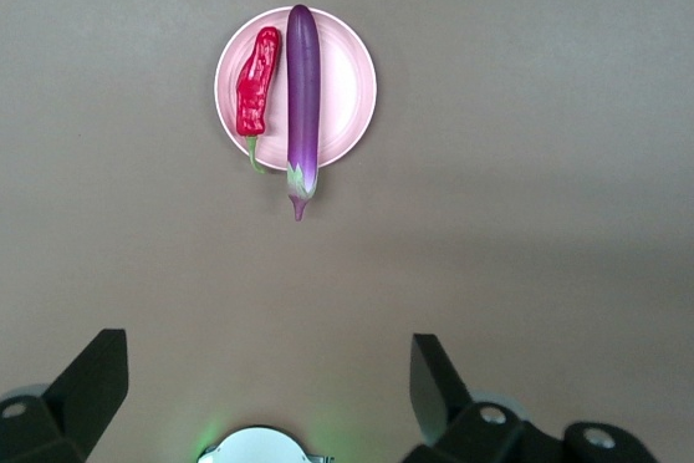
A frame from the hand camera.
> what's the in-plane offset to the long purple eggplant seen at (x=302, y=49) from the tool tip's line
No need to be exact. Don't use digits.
one inch right and seven inches up
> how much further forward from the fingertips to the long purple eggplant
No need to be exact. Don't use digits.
sixteen inches
